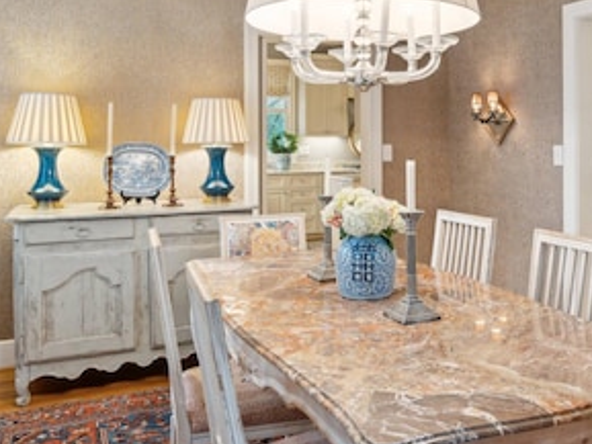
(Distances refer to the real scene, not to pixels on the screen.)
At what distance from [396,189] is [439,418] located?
363 cm

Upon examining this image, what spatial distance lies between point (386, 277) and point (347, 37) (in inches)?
31.3

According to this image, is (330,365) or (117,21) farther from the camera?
(117,21)

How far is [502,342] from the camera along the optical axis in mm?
1715

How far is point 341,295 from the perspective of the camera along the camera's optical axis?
2.21 metres

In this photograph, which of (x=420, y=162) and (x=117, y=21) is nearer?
(x=117, y=21)

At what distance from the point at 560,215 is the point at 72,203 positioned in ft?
9.24

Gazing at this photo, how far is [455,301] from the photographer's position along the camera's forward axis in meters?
2.13

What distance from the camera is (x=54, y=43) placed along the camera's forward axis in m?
3.94

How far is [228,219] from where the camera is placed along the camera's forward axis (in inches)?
127

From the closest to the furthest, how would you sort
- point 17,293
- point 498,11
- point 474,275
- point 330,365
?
point 330,365, point 474,275, point 17,293, point 498,11

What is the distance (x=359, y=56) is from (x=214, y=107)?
6.21 feet

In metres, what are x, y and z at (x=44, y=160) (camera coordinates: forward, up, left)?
(3.73, 0.34, 1.31)

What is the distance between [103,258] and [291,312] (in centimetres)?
182

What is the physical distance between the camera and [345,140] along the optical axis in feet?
24.6

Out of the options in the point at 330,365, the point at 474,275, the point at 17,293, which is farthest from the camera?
the point at 17,293

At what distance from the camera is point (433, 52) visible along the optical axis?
78.7 inches

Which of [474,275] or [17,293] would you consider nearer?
[474,275]

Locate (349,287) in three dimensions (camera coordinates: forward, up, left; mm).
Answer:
(2153, -199, -173)

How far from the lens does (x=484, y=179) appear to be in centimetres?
456

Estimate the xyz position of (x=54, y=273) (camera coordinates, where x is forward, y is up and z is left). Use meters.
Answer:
(3.55, -0.23, 1.17)

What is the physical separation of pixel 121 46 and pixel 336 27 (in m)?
2.03

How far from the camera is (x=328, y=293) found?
2271 mm
